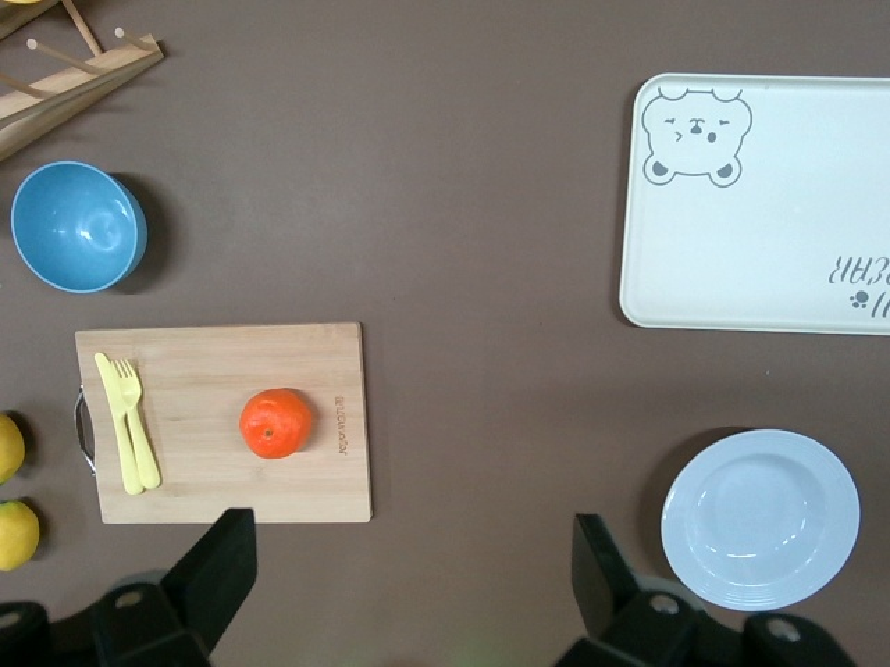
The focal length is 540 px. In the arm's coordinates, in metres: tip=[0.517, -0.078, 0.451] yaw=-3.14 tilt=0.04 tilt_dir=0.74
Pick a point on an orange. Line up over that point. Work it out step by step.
Orange: pixel (276, 417)
Spot straight below the gripper: (453, 346)
Offset right in the image ≈ -0.188 m
Offset up in the image ≈ -0.064 m
Image right, in the arm's axes = (cos(yaw), sin(yaw)) = (cos(-3.14), sin(-3.14)) = (-1.000, -0.002)
Image up, in the arm's axes = (-sin(yaw), cos(yaw)) = (0.002, -1.000)
Move = offset right · image right + offset up · image up = -0.188 · (-1.000, -0.002) + (-0.064) · (0.002, -1.000) = (0.188, 0.064) m
Goal = tip + move = (0.517, -0.078) + (0.188, 0.064) = (0.705, -0.014) m
Length of the move = √(0.188² + 0.064²) = 0.199 m
Already lined up (within 0.02 m)? 0.199 ≥ 0.02, so no
